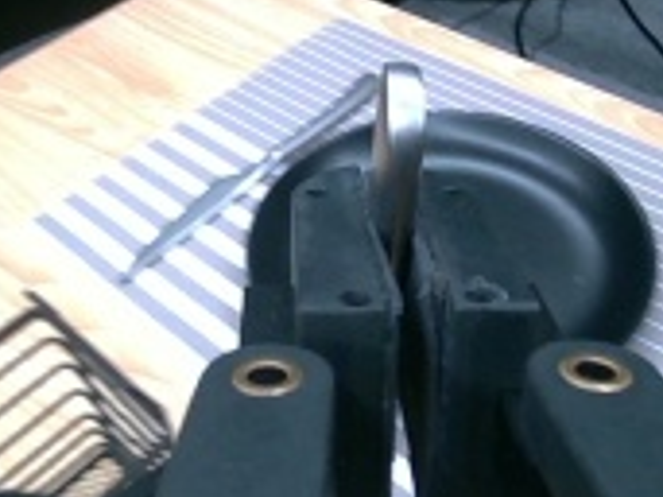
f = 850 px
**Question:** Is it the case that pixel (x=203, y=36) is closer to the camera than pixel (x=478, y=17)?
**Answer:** yes

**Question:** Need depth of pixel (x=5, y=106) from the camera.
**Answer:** 23.6 inches

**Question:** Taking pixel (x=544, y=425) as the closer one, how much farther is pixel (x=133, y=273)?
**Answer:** 16.2 inches

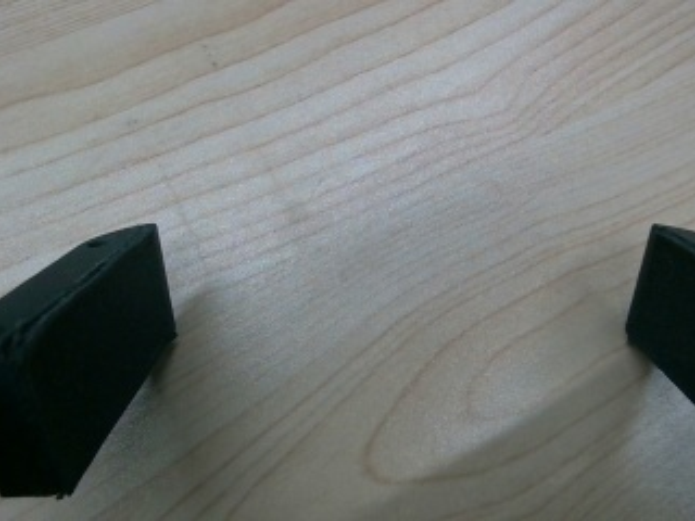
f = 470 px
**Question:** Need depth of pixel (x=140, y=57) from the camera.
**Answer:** 5.0 inches

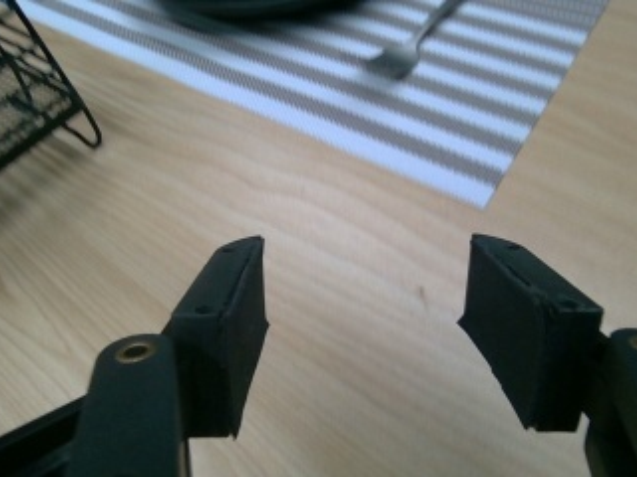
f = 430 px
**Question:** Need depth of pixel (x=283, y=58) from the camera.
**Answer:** 10.5 inches

